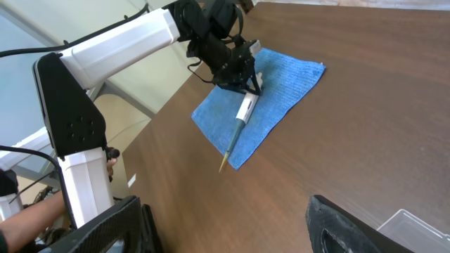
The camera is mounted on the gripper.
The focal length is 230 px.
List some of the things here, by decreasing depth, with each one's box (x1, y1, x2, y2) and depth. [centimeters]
blue cloth: [192, 48, 326, 170], 56.9 cm
clear plastic container: [378, 209, 450, 253], 30.0 cm

